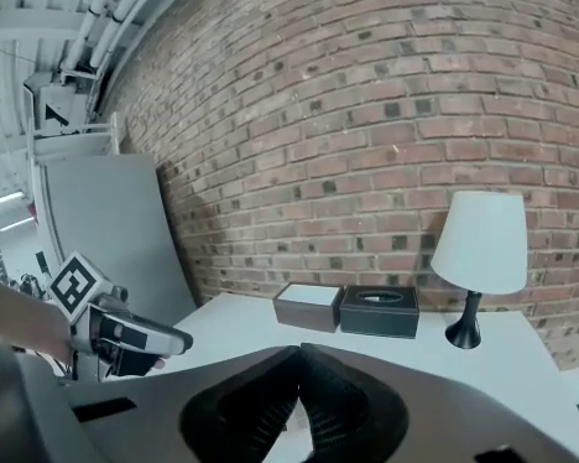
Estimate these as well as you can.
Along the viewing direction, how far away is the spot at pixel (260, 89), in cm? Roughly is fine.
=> 55 centimeters
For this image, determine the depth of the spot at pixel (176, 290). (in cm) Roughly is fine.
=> 86 centimeters
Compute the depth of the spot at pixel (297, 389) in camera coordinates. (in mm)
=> 91 millimeters
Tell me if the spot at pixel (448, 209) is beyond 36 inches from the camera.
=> no
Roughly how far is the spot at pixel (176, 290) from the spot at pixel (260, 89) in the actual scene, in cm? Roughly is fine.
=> 96 centimeters
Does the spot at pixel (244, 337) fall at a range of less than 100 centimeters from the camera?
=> yes
